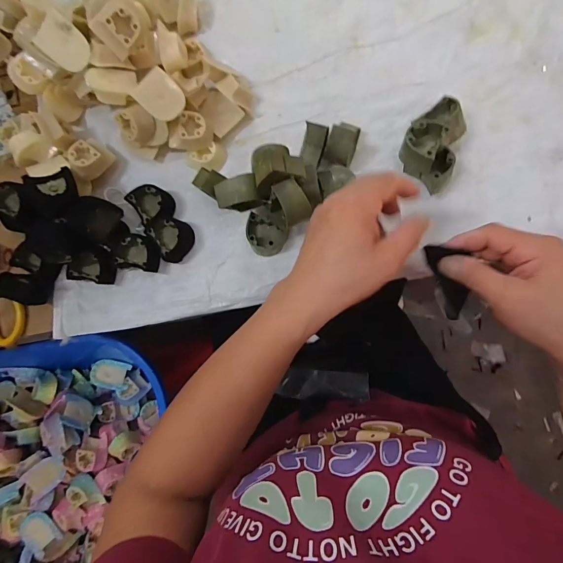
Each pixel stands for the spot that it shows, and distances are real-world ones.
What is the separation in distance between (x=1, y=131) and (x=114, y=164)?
0.145 metres

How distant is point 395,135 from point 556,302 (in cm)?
25.0

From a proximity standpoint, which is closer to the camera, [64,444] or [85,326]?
[85,326]

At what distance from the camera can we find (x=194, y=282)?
43.2 centimetres

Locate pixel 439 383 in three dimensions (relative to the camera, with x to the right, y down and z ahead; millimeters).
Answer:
(209, 135, 480)

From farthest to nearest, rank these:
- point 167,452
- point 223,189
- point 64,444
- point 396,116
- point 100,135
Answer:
point 64,444 > point 100,135 > point 396,116 > point 223,189 > point 167,452

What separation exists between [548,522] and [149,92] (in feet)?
1.546

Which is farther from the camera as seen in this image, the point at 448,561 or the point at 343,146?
the point at 343,146

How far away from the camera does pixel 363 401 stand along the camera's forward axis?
421 mm

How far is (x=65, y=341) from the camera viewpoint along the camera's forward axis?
0.438 m

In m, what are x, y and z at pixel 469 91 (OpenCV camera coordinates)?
(0.209, -0.211, 0.404)

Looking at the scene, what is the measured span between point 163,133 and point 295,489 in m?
0.383

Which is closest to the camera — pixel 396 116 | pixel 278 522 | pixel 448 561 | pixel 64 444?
pixel 448 561

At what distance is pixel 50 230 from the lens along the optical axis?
0.407 metres

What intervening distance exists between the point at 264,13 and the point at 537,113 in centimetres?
33.6

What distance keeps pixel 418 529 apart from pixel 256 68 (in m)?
0.477

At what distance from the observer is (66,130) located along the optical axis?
1.432 feet

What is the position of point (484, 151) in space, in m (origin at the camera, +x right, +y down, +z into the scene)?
(0.223, -0.143, 0.398)

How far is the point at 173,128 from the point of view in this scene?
1.360 feet

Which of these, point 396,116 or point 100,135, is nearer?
point 396,116

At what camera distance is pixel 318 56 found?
432 millimetres

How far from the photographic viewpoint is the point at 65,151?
0.431 meters

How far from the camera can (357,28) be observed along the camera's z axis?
0.429 metres
